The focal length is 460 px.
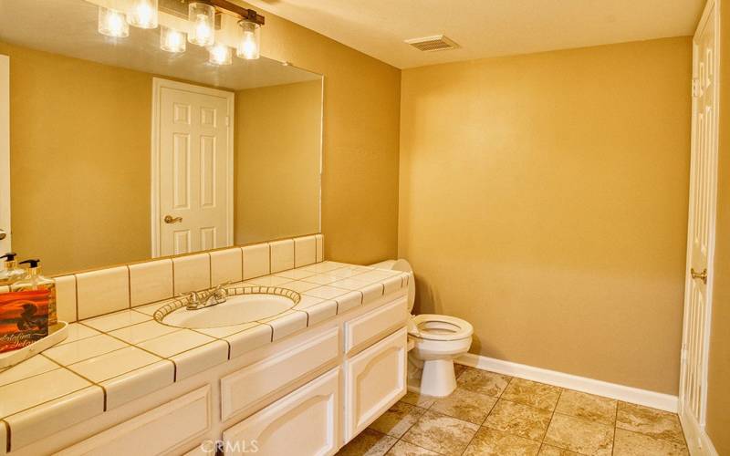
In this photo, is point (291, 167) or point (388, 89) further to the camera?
point (388, 89)

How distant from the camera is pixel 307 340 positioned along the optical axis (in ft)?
5.54

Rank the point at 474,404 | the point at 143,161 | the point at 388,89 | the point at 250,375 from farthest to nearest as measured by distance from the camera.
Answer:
the point at 388,89, the point at 474,404, the point at 143,161, the point at 250,375

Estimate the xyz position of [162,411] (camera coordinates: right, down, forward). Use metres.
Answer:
(-0.53, 0.48, 1.20)

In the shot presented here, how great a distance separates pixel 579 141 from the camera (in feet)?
9.20

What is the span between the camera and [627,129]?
8.77 ft

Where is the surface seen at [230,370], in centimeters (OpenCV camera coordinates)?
(-41, 43, 140)

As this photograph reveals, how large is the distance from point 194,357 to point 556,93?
2585 millimetres

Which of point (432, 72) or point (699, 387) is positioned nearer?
point (699, 387)

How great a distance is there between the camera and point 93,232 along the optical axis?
5.34 ft

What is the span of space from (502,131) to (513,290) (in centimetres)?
106

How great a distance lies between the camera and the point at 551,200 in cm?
291

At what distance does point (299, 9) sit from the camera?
2248mm

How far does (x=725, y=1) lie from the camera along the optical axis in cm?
173

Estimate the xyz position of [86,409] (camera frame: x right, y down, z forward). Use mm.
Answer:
(-623, 407, 1028)

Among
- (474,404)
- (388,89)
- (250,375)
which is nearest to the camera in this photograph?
(250,375)

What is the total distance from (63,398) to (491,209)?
2.63 meters

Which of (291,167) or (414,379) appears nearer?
(291,167)

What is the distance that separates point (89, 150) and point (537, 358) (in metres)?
2.78

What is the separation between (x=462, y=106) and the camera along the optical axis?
3.17m

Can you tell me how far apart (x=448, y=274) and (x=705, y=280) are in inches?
62.3

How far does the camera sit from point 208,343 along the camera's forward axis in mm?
1344

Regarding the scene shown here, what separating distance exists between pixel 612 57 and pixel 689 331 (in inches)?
62.7
